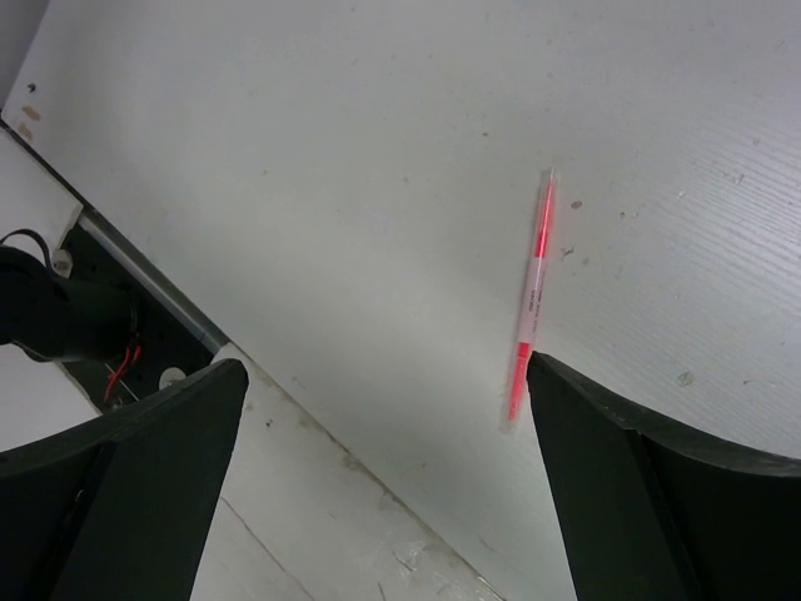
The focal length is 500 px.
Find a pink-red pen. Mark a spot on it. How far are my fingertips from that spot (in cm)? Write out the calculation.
Where the fingertips would meet: pixel (385, 368), depth: about 14.9 cm
Pink-red pen: pixel (530, 312), depth: about 28.2 cm
Ahead = object depth - fingertip depth = 28.2 - 14.9 = 13.3 cm
Right of the fingertips: about 7.8 cm
Down from the fingertips: about -1.4 cm
Total distance = sqrt(ahead^2 + right^2 + down^2) = sqrt(13.3^2 + 7.8^2 + (-1.4)^2) = 15.5 cm
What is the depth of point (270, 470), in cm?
34.4
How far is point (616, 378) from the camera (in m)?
0.263
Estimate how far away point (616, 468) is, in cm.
8.8
